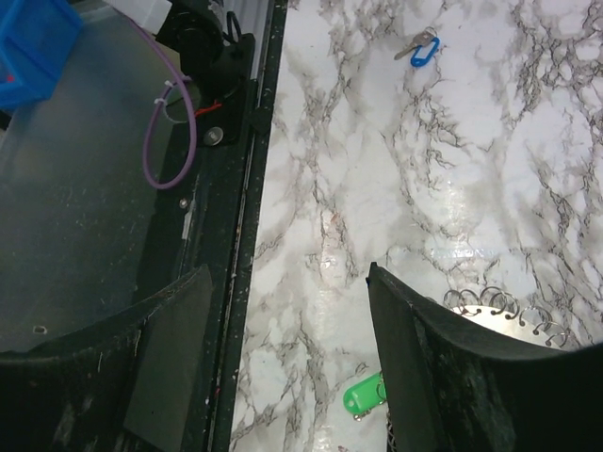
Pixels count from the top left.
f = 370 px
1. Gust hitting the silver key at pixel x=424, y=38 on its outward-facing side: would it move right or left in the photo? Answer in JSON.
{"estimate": "left"}
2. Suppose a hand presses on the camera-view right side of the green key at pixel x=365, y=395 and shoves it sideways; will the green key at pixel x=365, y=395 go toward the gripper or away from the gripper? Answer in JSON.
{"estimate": "toward the gripper"}
